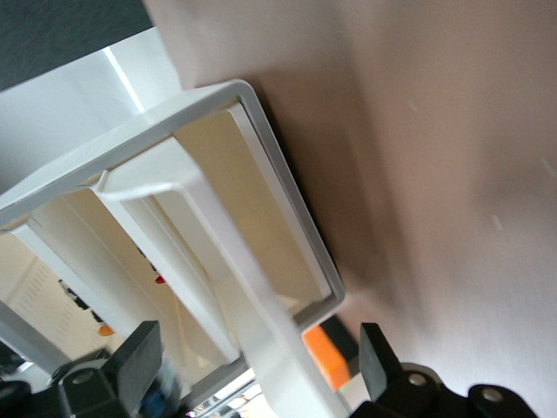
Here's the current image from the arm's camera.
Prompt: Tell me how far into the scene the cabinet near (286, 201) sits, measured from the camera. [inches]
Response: about 13.6 inches

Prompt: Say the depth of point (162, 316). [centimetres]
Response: about 44.0 centimetres

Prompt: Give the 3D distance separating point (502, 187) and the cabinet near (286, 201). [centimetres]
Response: about 23.3 centimetres

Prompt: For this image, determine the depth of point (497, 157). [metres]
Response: about 0.121 metres

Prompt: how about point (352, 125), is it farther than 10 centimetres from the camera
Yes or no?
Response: yes

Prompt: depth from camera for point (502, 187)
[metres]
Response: about 0.126 metres

